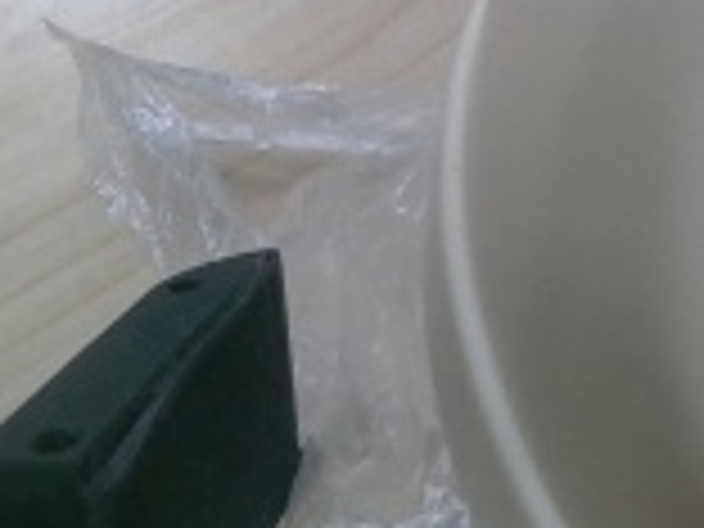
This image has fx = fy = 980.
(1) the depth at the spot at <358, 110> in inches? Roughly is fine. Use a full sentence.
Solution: The distance between the lens and the spot at <358, 110> is 9 inches.
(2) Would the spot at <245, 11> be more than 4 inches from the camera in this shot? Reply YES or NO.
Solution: YES
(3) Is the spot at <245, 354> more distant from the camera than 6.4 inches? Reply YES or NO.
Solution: NO
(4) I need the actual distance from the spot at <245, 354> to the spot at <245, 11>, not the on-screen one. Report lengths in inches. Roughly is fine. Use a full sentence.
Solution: The actual distance between the spot at <245, 354> and the spot at <245, 11> is close to 8 inches.
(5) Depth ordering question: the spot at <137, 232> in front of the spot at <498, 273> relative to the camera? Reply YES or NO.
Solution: NO
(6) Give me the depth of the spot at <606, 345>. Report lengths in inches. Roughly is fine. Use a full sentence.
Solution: The camera is separated from the spot at <606, 345> by 2 inches.
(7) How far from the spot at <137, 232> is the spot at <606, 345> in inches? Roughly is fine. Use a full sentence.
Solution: As the crow flies, the spot at <606, 345> to the spot at <137, 232> is 8 inches.
